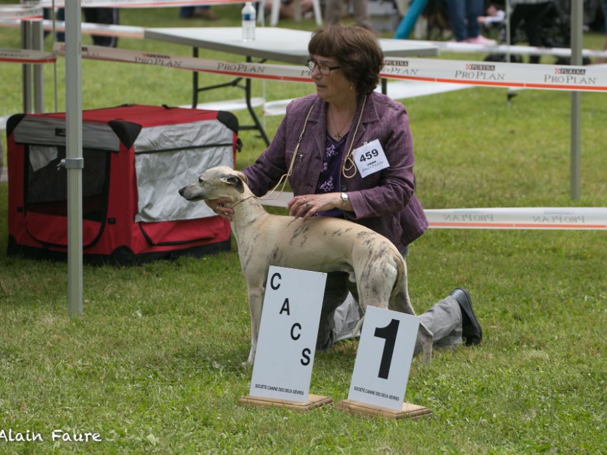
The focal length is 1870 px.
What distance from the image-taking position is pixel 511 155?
17.1 metres

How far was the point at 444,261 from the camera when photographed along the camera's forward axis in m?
10.8

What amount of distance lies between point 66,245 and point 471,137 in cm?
886

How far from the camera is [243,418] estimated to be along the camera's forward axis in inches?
246

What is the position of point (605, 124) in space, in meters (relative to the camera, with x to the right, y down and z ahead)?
(3.19, -1.09, 19.76)

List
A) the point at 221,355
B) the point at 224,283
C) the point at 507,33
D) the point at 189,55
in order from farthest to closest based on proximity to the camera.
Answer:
the point at 189,55, the point at 507,33, the point at 224,283, the point at 221,355

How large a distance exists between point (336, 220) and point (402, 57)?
19.9ft

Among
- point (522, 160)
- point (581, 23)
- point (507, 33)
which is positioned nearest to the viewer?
point (581, 23)

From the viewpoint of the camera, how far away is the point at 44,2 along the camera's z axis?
14.9 m

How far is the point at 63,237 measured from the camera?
1056 centimetres

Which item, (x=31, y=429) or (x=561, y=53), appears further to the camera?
(x=561, y=53)

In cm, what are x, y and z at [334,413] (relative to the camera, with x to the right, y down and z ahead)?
(11, 63, 635)

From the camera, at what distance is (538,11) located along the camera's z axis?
85.0 feet

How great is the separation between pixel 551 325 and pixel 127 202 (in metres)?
2.81

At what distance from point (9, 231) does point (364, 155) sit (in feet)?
14.4

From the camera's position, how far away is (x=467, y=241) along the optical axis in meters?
11.8

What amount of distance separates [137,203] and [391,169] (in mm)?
3491

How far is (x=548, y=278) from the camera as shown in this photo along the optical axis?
10033mm

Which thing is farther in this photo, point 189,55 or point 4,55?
point 189,55

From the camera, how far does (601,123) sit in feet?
65.1

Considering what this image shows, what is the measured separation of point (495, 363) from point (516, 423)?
120 centimetres

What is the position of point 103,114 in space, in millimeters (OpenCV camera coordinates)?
(-1168, -662, 10936)

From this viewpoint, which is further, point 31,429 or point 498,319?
point 498,319
